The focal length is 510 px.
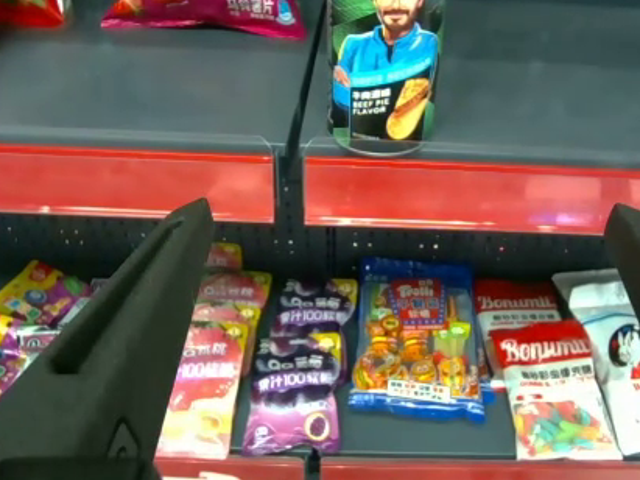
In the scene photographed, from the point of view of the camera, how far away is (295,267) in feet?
2.571

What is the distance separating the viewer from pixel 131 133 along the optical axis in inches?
12.66

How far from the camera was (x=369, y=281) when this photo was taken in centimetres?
72.7

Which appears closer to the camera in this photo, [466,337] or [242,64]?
[242,64]

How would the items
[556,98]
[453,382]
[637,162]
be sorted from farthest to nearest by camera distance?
[453,382], [556,98], [637,162]

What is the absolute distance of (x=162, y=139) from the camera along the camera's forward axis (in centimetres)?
31.8

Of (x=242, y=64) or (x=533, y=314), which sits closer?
(x=242, y=64)

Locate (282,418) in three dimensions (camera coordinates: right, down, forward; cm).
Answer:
(-4.4, 21.4, 60.9)

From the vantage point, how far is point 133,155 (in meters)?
0.318

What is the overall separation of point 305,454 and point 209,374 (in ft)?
0.515

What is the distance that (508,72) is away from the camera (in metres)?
0.385

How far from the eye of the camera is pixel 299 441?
588mm

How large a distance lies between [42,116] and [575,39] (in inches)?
16.94

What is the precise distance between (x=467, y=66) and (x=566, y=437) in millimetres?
454

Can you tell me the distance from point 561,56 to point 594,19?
0.113 meters

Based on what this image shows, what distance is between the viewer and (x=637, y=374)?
0.598 meters

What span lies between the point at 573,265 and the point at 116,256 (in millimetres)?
721

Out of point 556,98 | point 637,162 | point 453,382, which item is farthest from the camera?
point 453,382

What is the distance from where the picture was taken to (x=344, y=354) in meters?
0.669

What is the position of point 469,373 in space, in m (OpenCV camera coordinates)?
(0.189, 0.169, 0.622)

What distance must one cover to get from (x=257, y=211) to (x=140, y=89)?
135 millimetres

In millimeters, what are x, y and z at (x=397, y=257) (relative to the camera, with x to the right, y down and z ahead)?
(119, 29, 765)

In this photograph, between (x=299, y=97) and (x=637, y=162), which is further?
(x=299, y=97)
